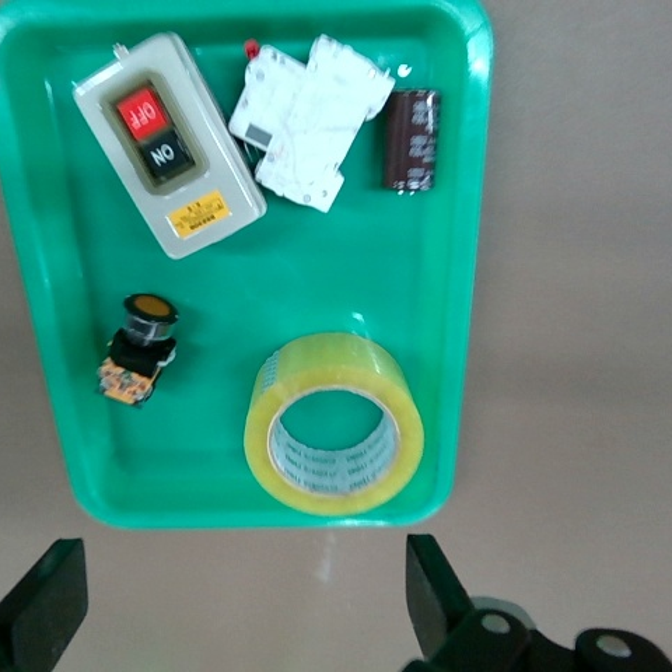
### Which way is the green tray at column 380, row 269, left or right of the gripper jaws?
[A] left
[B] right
[B] right

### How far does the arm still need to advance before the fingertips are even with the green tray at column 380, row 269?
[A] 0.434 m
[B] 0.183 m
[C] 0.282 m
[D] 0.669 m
[B] 0.183 m

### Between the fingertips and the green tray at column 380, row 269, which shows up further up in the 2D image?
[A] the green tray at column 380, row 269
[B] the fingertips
[A] the green tray at column 380, row 269

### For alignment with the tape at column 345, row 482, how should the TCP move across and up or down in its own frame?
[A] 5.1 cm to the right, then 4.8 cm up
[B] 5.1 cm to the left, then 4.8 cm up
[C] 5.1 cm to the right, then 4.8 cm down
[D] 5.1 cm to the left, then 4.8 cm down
[C] 5.1 cm to the right, then 4.8 cm down

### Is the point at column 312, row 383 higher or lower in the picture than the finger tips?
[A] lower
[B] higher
[B] higher

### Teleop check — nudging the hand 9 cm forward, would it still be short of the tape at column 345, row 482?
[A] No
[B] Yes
[B] Yes

